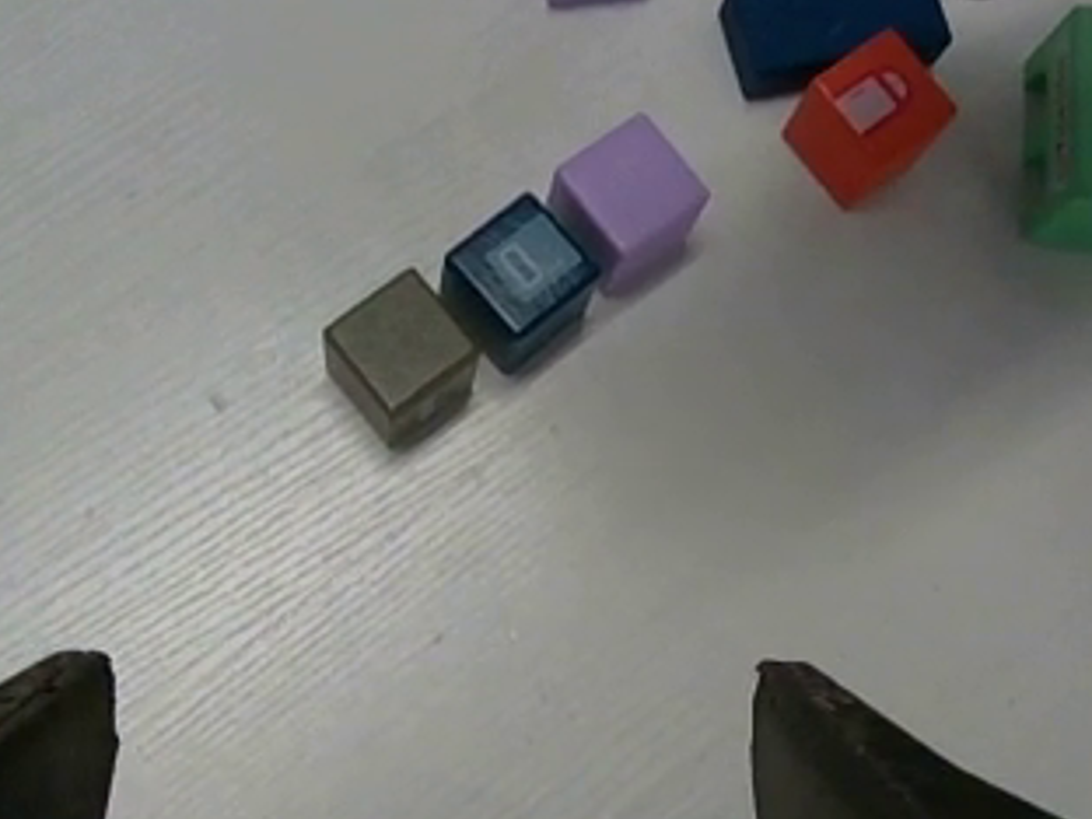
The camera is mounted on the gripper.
(1) Does the width of the dark grey block at (404, 362) exceed 20 millimetres?
Solution: yes
(2) Is the red block at (876, 103) more than 73 millimetres wide, edge to edge?
Solution: no
(3) From the dark grey block at (404, 362), how far is the dark blue cube at (519, 278)?
Solution: 37 millimetres
(4) Along the viewing direction, how far away is the dark grey block at (404, 362)?
Solution: 340 millimetres
